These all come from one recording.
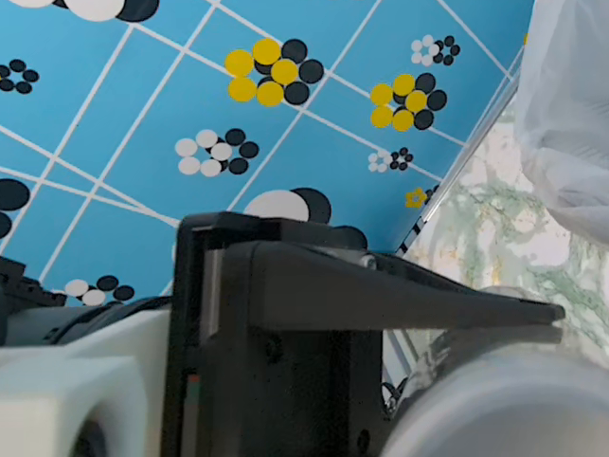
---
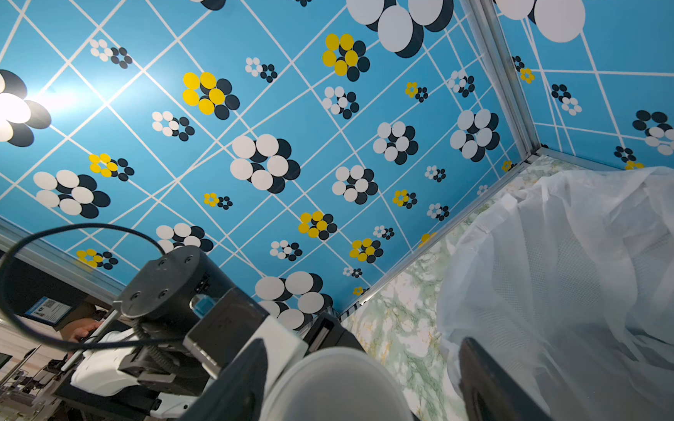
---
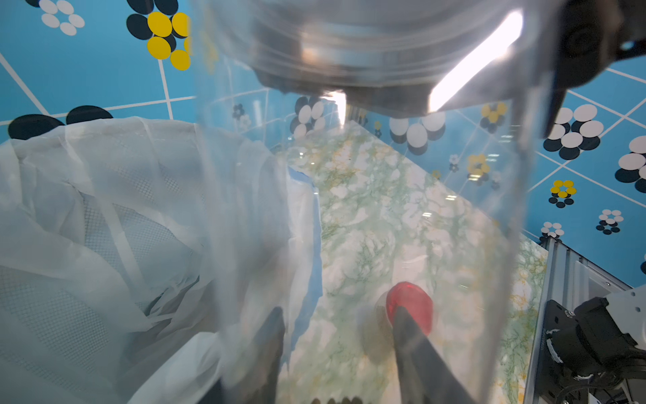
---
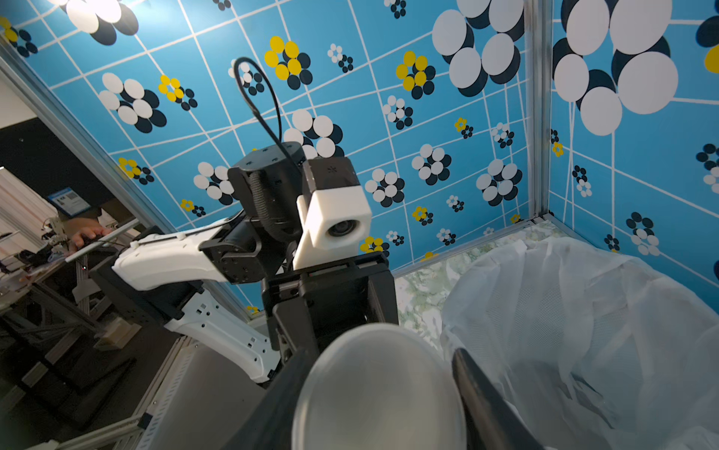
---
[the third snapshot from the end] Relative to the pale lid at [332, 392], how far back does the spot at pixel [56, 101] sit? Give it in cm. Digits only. 39.8
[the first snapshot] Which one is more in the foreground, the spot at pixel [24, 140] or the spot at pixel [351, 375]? spot at pixel [351, 375]
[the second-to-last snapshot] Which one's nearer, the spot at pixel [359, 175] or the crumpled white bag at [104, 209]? crumpled white bag at [104, 209]
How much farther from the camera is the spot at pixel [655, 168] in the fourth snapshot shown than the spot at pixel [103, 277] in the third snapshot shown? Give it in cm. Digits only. 18.6
